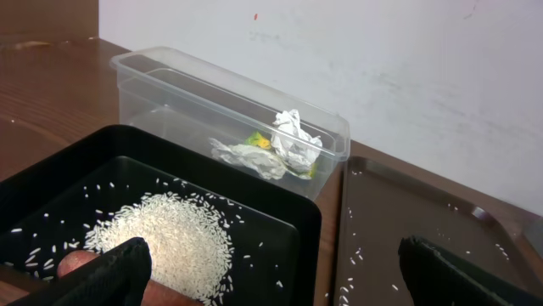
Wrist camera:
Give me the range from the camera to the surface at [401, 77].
54 cm
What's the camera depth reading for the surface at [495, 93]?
52 cm
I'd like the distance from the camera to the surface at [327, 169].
34 cm
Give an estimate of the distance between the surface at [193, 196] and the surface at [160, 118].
11 cm
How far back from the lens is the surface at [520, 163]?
56 cm
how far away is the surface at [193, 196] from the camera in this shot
33 cm
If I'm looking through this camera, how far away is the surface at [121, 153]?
34 cm
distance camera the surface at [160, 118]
36 cm
